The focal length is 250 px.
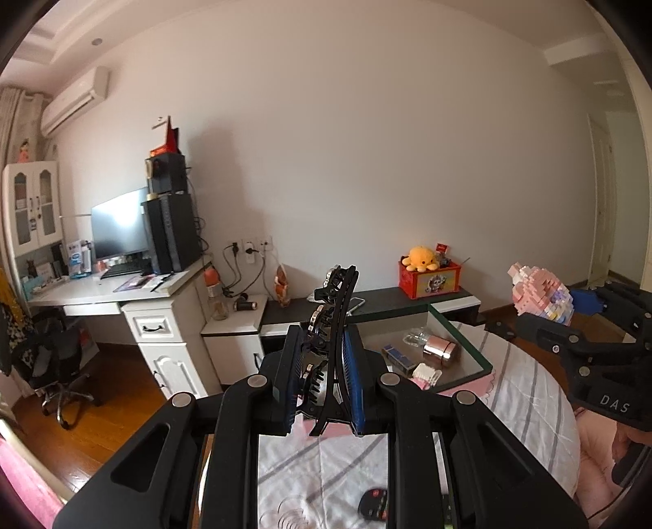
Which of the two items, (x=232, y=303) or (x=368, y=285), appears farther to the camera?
(x=368, y=285)

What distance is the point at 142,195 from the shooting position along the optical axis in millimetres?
1080

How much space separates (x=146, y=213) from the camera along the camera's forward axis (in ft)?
3.028

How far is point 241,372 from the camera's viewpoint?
1.161 metres

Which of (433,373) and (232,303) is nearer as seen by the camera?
(433,373)

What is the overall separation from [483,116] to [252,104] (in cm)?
149.3

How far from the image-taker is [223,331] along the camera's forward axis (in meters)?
1.083

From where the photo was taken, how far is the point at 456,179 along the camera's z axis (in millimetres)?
1315

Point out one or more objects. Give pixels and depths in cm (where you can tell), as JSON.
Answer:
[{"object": "striped white cloth", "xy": [526, 399]}, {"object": "low black shelf", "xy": [404, 300], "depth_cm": 129.3}, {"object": "white desk", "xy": [135, 293], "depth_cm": 83.6}, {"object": "brick model", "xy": [538, 295]}, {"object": "box", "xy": [461, 346], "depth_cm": 36.1}, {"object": "black remote", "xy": [373, 503]}]

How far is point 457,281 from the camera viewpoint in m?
1.273

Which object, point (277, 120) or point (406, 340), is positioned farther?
point (277, 120)

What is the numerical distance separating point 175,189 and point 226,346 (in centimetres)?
79.9

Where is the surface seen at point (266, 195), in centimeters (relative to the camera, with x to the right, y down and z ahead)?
(-28.2, -38.7, 127.9)

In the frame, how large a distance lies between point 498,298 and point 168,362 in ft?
7.161

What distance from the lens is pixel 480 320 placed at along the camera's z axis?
1172mm

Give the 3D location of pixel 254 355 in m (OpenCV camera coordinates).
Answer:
(-0.312, 0.418, 1.126)

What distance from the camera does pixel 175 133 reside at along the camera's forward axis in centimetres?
100.3

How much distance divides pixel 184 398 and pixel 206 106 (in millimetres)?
1547
